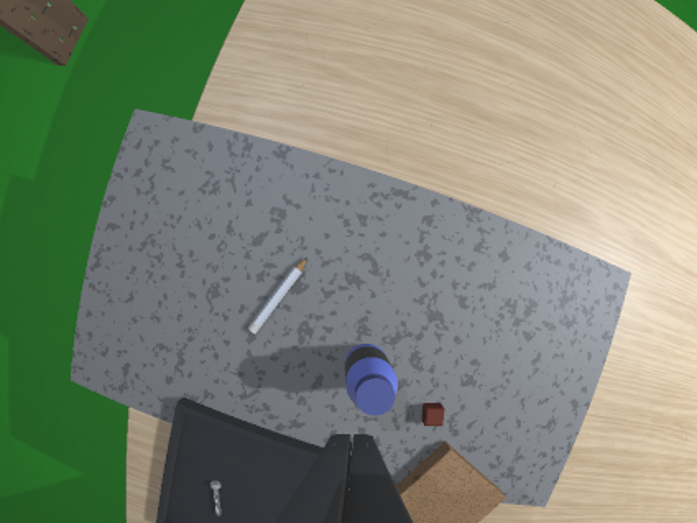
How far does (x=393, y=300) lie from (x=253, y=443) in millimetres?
208

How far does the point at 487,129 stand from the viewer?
391 mm

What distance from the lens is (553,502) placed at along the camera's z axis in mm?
394

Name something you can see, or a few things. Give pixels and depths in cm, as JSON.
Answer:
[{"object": "tray", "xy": [239, 474], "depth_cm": 38.2}, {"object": "bottle", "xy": [370, 379], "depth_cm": 28.9}, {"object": "pencil", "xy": [276, 296], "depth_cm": 37.7}, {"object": "box", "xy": [447, 495], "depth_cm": 36.6}, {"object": "cube", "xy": [433, 415], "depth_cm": 37.0}]

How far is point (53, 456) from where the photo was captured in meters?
1.192

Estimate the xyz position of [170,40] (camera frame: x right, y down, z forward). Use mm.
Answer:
(-647, -793, 1205)

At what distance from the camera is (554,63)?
1.291 feet

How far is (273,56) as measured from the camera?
1.267 feet

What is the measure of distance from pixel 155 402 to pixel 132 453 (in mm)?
79

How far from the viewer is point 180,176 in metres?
0.384

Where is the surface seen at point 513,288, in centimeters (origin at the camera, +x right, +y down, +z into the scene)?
(17.0, 2.6, 39.1)

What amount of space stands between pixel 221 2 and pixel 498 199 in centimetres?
134.9

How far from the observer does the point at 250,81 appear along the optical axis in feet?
1.266

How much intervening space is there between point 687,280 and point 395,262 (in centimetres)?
40.1

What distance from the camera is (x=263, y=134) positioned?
1.267 ft
